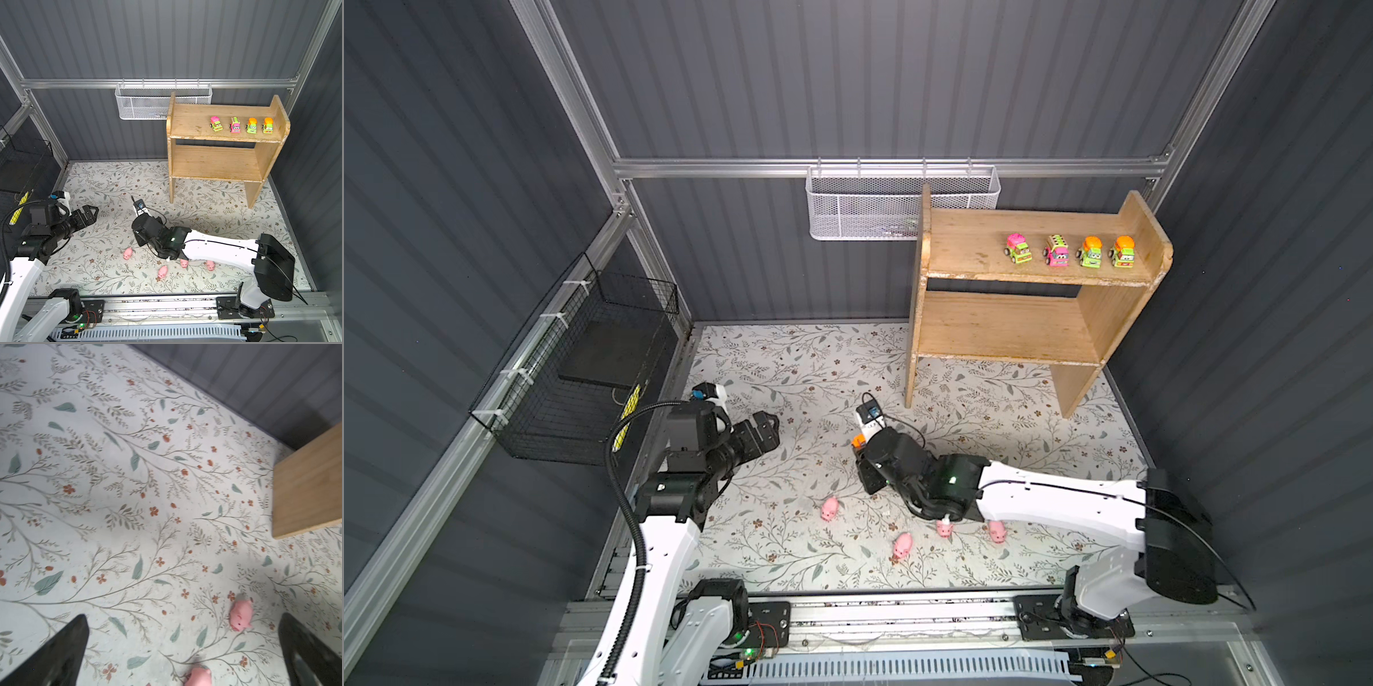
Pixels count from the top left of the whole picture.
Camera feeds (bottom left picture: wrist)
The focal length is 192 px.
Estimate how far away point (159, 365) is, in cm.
46.2
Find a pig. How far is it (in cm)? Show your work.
Location: (241, 614)
Opposite edges: (229, 613), (252, 617)
Size in the image = √((252 − 229)² + (617 − 613)²) = 23 px
True size ≈ 3.7 cm
Depth = focal length × true size / size in the image = 192 × 3.7 / 23 = 30.9 cm
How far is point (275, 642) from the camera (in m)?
0.359
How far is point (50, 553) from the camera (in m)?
0.243
